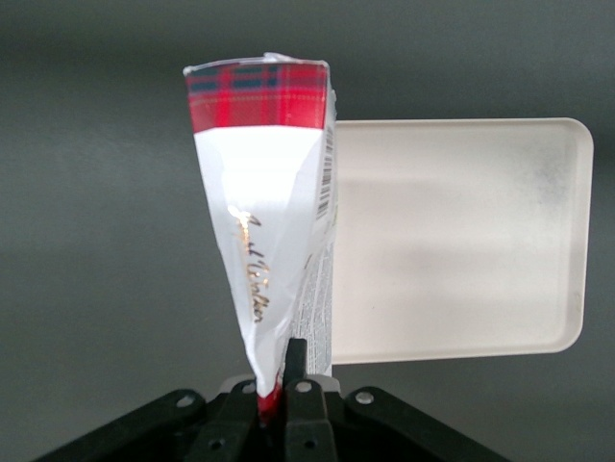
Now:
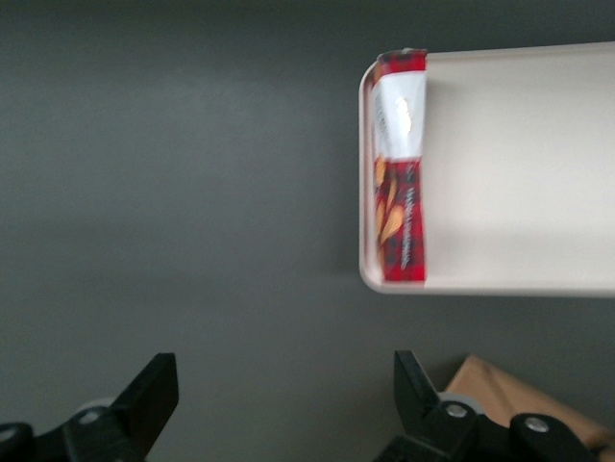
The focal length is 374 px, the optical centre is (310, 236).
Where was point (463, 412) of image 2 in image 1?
on the gripper
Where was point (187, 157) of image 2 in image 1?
[48, 224]
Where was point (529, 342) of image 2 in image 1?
[433, 407]
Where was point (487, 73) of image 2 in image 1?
[373, 139]
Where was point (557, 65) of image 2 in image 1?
[437, 135]
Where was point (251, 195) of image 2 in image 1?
[127, 266]
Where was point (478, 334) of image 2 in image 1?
hidden
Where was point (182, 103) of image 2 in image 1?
[40, 162]
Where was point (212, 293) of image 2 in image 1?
[83, 380]
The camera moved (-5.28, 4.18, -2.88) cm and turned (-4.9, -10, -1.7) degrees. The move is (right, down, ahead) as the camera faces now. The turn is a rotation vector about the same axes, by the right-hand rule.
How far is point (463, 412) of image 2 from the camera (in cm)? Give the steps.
In image 1: it moves with the camera, so can't triangulate
Depth ~ 10.1 cm
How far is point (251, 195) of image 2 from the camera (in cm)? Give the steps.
In image 1: (127, 266)
Lens distortion: small
Without the rotation = (127, 266) rotated by (4.9, 10, 1.7) degrees = (202, 229)
Parallax in x = 202 - 251 = -49 px
Pixels from centre = 202 - 310 = -108 px
Depth = (focal length * move right - pixels from centre * move ahead) / parallax = (374 * (-5.28) - (-108) * (-2.88)) / (-49) = (-1974.72 - 311.04) / (-49) = -2285.76 / (-49) = 46.6 cm
